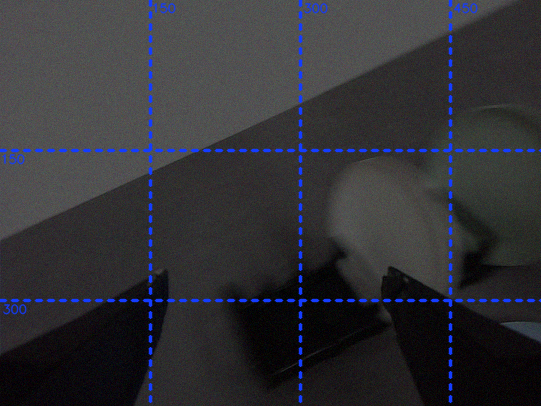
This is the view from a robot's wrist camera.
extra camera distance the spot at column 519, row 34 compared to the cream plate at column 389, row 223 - 13.8 inches
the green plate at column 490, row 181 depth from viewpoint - 19.8 inches
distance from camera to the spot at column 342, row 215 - 21.2 inches
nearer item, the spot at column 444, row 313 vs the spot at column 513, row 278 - the spot at column 444, row 313
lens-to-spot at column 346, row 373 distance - 18.5 inches
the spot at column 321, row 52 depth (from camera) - 31.0 inches
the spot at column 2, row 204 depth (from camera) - 29.3 inches
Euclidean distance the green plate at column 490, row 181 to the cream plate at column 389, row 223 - 5.8 inches
